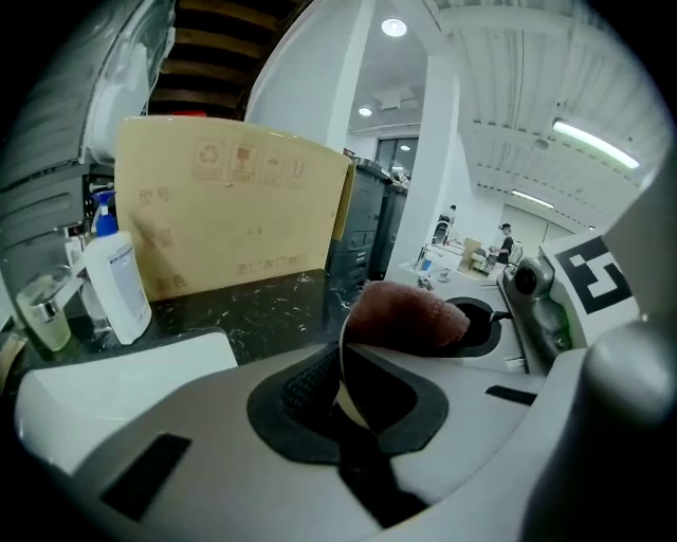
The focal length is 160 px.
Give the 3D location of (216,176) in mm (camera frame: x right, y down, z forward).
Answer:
(-215, -160, 216)

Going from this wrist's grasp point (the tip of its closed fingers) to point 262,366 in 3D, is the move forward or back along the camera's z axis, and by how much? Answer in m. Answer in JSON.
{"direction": "back", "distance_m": 0.036}

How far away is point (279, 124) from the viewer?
73.2cm

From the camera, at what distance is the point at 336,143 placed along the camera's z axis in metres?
0.557

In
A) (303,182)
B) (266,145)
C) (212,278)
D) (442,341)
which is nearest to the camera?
(442,341)

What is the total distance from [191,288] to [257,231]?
7.45 inches

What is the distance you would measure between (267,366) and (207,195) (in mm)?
304

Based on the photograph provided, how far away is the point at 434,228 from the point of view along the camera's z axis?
1166 millimetres

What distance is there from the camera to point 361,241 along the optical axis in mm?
1092

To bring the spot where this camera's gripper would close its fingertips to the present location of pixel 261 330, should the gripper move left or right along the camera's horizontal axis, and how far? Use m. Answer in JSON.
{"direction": "left", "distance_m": 0.128}

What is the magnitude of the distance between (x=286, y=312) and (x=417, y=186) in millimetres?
1279

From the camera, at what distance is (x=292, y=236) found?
1.315ft

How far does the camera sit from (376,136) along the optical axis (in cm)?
397.5

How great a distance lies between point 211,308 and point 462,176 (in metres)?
4.805

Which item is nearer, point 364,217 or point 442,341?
point 442,341

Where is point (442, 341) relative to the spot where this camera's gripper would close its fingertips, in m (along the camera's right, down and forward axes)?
(0.065, -0.001, -0.013)

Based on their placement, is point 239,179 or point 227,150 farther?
point 239,179

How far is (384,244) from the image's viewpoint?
1545 millimetres

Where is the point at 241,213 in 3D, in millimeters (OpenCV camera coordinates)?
(-196, -109, 283)

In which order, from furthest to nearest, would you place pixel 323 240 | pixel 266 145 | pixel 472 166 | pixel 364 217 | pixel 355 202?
pixel 472 166, pixel 364 217, pixel 355 202, pixel 323 240, pixel 266 145

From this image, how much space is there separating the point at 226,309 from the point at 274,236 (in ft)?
0.643

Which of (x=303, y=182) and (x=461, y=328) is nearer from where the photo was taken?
(x=461, y=328)

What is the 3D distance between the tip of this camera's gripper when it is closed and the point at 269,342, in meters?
0.156

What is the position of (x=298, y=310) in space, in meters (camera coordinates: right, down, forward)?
(-0.075, 0.079, 0.284)

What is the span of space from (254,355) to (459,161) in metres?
4.388

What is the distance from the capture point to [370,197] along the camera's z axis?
3.353 feet

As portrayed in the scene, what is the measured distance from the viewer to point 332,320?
27.7 cm
